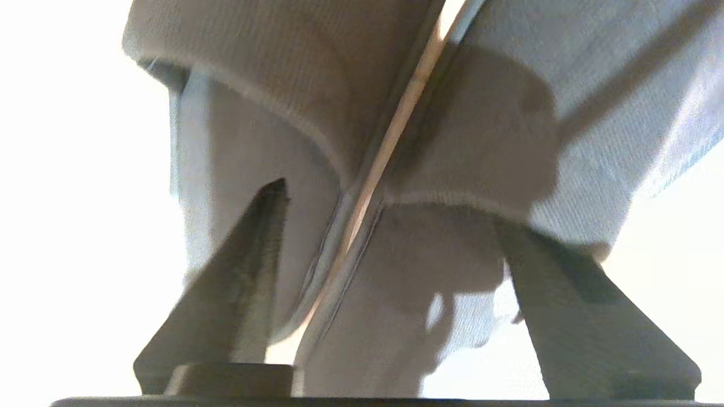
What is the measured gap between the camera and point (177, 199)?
0.162 m

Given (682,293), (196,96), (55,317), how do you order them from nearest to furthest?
(196,96)
(682,293)
(55,317)

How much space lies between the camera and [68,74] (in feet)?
0.496

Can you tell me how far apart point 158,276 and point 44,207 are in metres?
0.061

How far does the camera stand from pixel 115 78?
0.150 m

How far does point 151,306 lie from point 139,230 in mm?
41

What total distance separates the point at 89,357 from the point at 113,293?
1.85 inches

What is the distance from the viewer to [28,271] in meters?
0.182

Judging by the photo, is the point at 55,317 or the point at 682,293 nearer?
the point at 682,293

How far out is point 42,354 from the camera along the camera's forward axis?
19.8 cm

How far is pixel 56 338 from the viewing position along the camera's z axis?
19.4 cm

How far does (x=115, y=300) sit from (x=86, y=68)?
111 millimetres

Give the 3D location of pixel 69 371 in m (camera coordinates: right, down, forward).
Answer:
(-0.163, 0.093, 0.200)

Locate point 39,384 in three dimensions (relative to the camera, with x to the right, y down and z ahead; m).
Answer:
(-0.184, 0.102, 0.204)

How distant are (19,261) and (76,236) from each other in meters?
0.037

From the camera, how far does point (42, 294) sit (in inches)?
7.31

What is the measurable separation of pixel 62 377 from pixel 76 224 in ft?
0.321

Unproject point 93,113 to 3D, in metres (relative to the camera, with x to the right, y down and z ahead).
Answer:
(-0.117, -0.039, 0.156)

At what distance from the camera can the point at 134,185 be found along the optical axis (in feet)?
0.539

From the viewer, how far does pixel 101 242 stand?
17.4 centimetres

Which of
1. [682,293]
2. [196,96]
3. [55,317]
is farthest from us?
[55,317]

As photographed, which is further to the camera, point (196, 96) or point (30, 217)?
point (30, 217)
